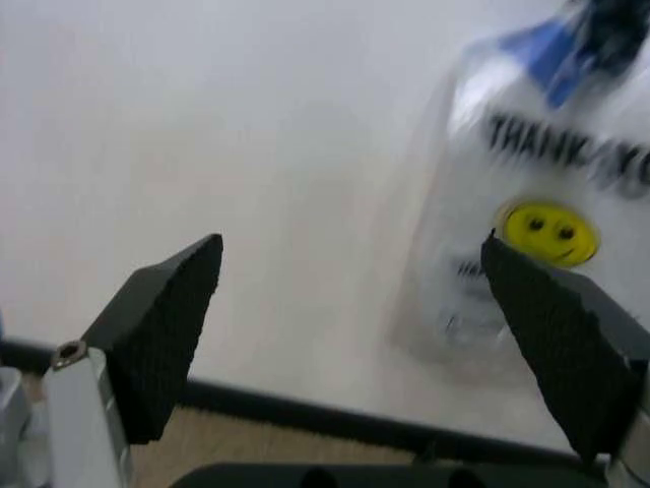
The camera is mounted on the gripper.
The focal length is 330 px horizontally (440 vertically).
Input: Where in the image can you see the bag?
Output: 538,224
Input: The surface at 56,248 and the surface at 577,33: which of them is farther from the lens? Tell me briefly.
Output: The surface at 56,248 is more distant.
